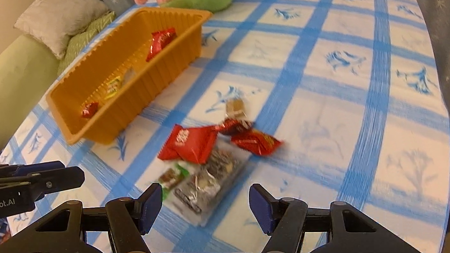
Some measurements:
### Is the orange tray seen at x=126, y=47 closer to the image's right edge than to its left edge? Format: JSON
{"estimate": "no"}

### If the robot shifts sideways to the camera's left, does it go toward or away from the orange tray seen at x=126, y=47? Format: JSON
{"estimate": "toward"}

